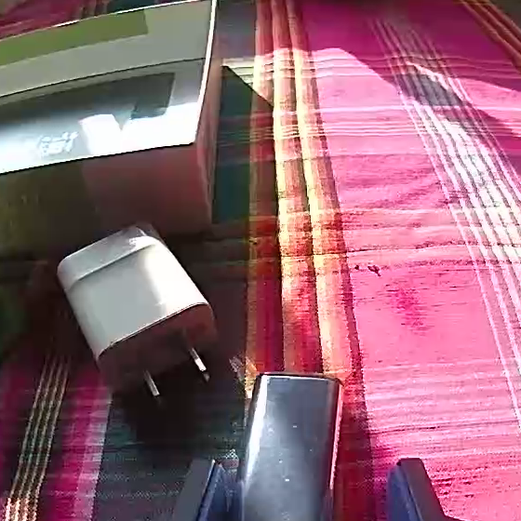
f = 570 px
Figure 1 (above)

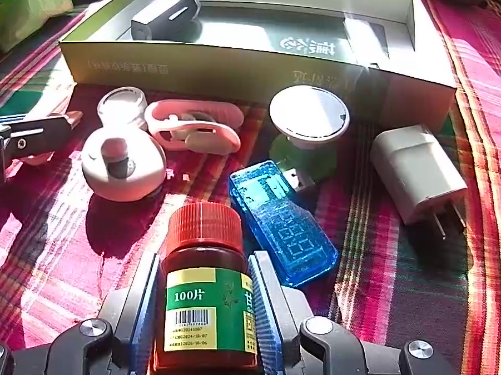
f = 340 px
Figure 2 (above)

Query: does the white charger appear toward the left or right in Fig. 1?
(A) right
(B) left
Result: (B) left
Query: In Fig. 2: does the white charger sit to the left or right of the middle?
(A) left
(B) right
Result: (B) right
